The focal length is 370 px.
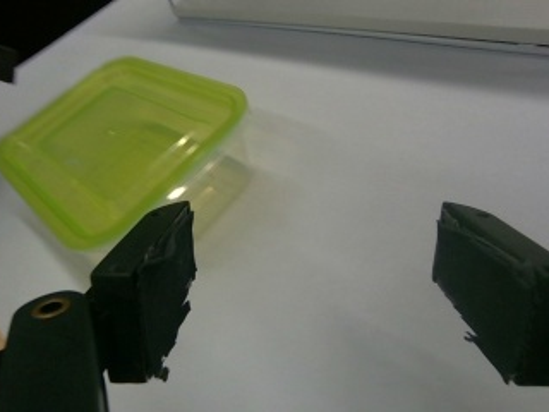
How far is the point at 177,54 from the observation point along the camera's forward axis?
14.13 inches

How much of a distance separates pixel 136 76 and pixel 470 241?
9.18 inches

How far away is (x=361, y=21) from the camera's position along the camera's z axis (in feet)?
0.91

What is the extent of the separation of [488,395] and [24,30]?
72.6 centimetres

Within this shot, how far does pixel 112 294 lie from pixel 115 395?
0.13 meters

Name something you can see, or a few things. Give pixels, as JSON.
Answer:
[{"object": "container", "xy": [115, 146]}]

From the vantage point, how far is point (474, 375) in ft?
0.43

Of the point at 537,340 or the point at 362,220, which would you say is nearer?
the point at 537,340

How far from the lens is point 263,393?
152 millimetres

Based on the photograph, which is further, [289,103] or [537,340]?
[289,103]

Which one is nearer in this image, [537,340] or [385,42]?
[537,340]

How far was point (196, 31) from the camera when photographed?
1.231ft

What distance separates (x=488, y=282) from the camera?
77 mm

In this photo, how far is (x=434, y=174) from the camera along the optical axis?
18.9cm

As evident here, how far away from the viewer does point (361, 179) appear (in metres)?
0.20

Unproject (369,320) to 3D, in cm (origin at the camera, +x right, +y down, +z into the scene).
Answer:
(4.0, 4.8, 15.6)

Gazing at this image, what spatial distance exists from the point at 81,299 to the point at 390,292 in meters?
0.13

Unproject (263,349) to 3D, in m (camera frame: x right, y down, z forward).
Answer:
(-0.005, 0.063, 0.163)
